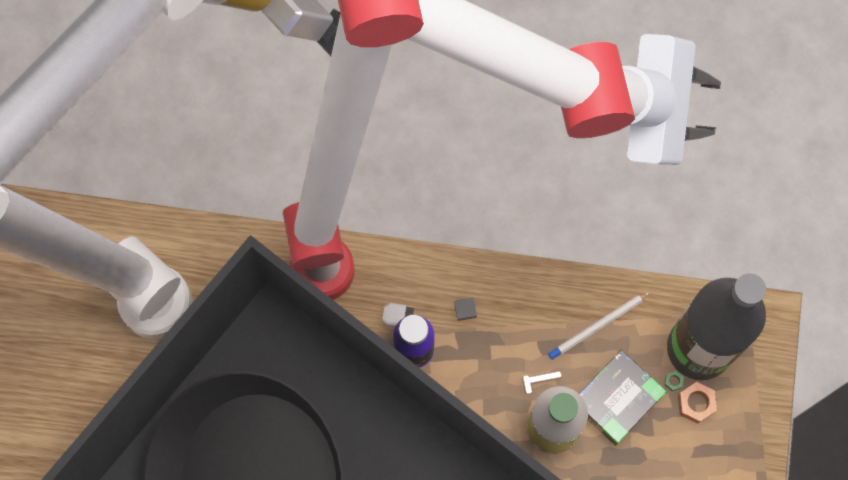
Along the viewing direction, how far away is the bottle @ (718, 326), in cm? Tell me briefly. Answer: The camera is separated from the bottle @ (718, 326) by 165 centimetres.
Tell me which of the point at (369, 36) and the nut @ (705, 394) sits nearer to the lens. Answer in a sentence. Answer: Comparing how far the point at (369, 36) and the nut @ (705, 394) are from the camera, the nearer is the point at (369, 36).
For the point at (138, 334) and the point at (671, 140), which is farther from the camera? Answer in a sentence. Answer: Ranking the point at (138, 334) and the point at (671, 140) by depth, the farther comes out as the point at (138, 334).
